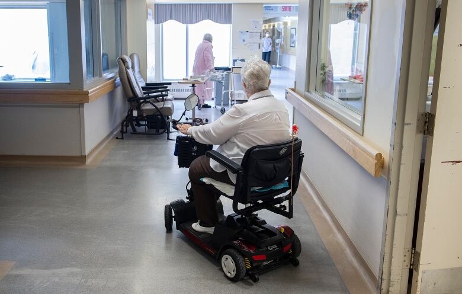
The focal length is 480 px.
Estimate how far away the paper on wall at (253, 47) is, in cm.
1038.3
